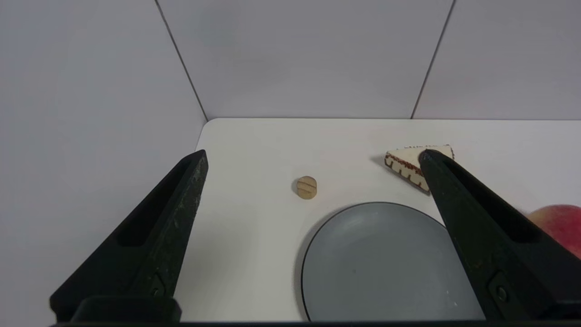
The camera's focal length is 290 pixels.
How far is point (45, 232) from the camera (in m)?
0.278
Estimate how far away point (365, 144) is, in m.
0.523
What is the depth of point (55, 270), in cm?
28.8
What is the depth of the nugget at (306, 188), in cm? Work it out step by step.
Real size ≈ 3.6 cm
Opposite edges: (306, 176), (306, 199)
Size in the image = 199 − 176 = 23 px
Distance from the camera = focal length × real size ÷ size in the image = 290 × 3.6 ÷ 23 = 45.4 cm
